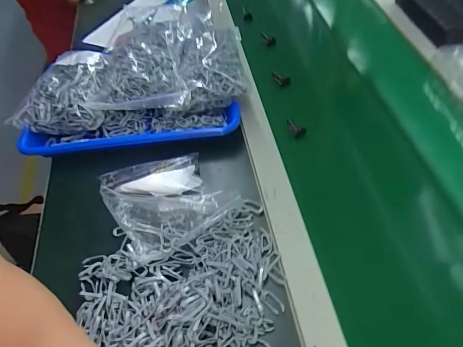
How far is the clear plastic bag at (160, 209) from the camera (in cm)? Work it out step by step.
Opposite edges: (129, 254), (237, 199)
True span ~ 16.0 cm
Span in the image = sqrt((237 - 129)**2 + (254 - 199)**2) = 121 px
Focal length ~ 350 px
Depth = focal length * true span / span in the image = 350 * 16.0 / 121 = 46.3 cm
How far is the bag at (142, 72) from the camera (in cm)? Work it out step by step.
Opposite edges: (8, 120), (245, 89)
True span ~ 38.4 cm
Span in the image = sqrt((245 - 8)**2 + (120 - 89)**2) = 239 px
Depth = focal length * true span / span in the image = 350 * 38.4 / 239 = 56.2 cm
